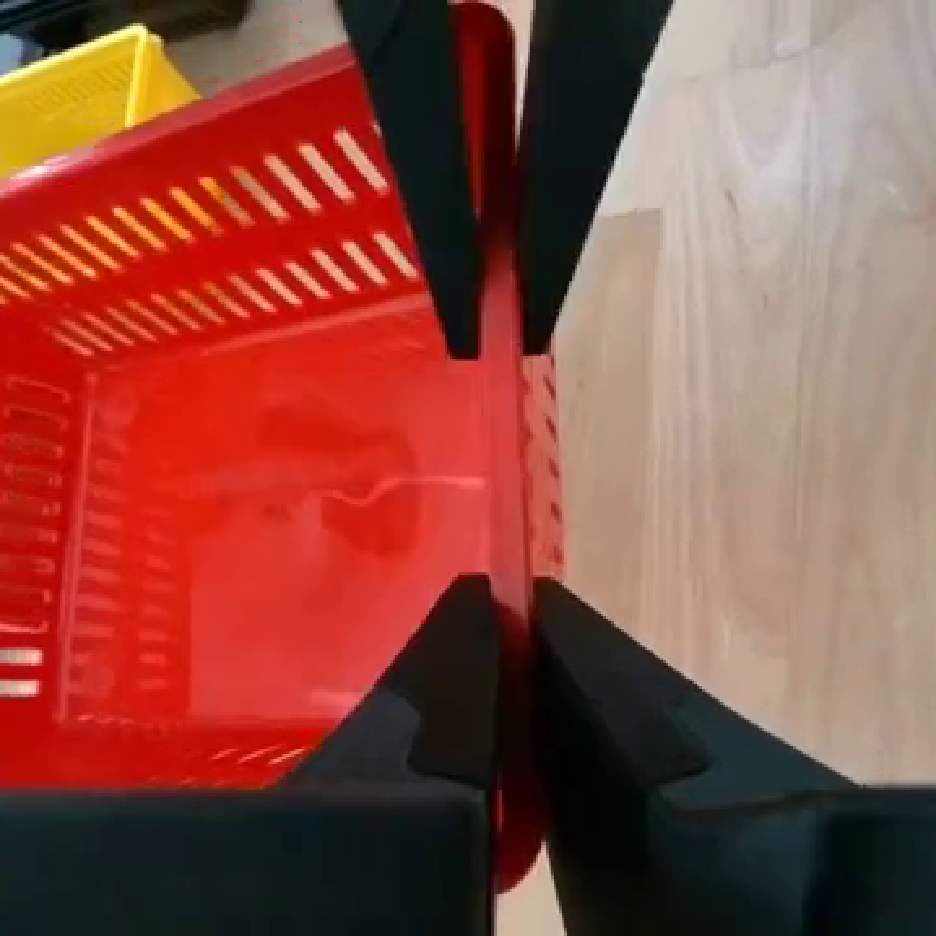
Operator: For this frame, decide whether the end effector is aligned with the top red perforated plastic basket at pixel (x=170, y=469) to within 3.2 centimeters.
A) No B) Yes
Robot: A) No
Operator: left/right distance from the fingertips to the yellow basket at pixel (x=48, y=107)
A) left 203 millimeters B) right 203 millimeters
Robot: A) left 203 millimeters
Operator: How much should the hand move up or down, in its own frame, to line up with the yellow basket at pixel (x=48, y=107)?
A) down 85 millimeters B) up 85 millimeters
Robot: B) up 85 millimeters
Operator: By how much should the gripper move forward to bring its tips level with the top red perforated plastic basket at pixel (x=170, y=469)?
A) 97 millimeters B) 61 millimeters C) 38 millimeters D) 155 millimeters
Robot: A) 97 millimeters
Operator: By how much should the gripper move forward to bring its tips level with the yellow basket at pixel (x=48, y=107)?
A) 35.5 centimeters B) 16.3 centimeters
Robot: A) 35.5 centimeters
